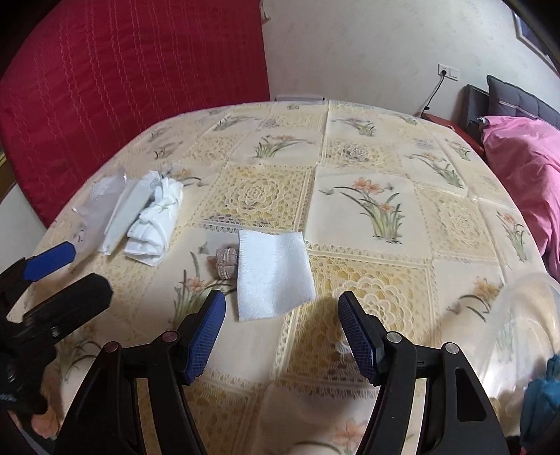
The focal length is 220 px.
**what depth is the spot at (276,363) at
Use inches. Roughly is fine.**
4 inches.

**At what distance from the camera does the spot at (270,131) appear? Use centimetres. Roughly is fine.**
29 centimetres.

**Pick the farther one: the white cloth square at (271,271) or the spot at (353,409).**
The white cloth square at (271,271).

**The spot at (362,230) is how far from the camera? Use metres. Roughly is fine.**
0.16 metres.

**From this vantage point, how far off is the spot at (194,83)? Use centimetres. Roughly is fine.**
74 centimetres.

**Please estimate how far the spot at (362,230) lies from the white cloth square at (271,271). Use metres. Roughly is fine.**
0.08 metres.

